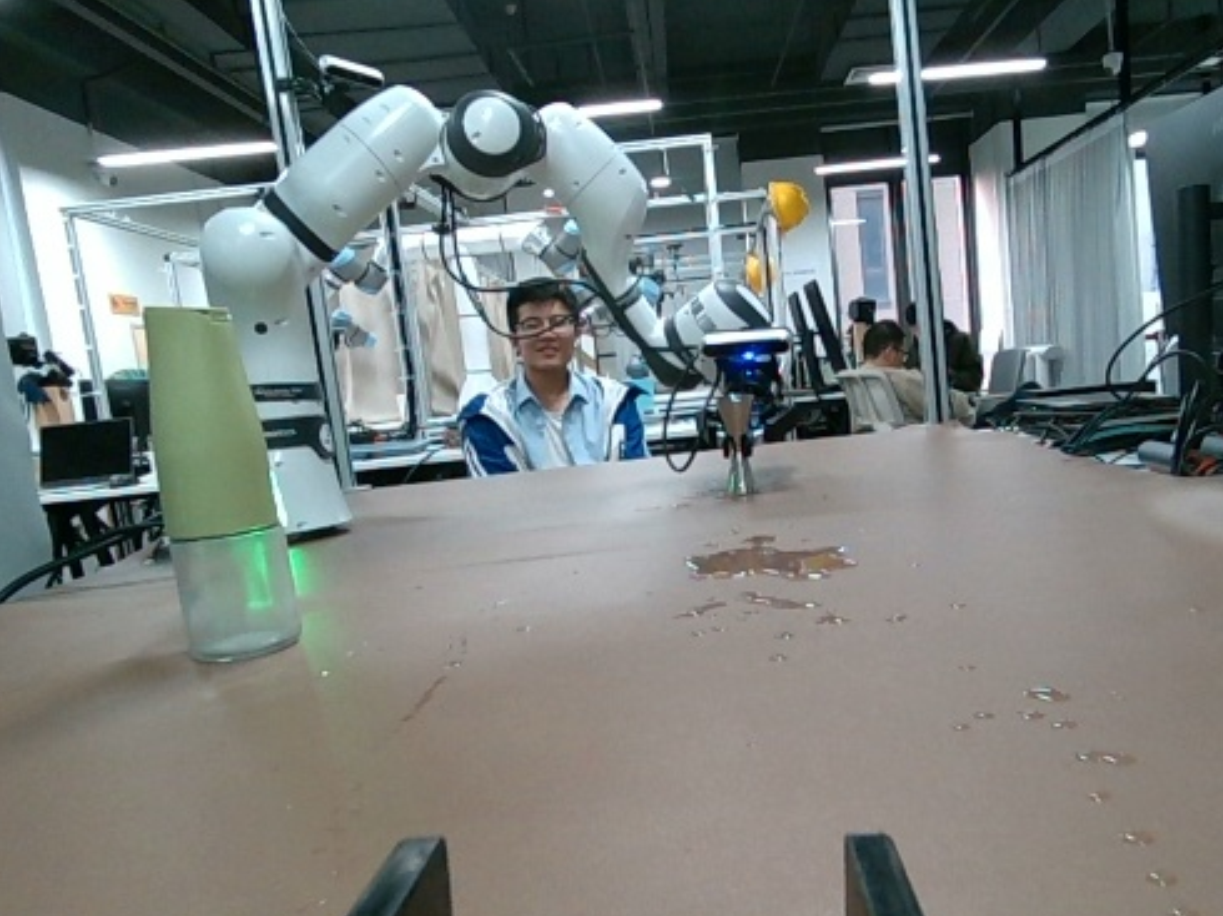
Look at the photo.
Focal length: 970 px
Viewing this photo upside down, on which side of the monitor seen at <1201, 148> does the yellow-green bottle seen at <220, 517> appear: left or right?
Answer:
right
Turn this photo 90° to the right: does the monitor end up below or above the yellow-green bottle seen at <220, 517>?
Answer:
below
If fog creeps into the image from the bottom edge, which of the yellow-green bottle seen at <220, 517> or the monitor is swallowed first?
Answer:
the yellow-green bottle
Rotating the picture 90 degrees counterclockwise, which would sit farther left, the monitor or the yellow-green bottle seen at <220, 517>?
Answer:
the monitor
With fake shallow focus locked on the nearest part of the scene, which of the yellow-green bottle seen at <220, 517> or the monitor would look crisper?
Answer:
the yellow-green bottle
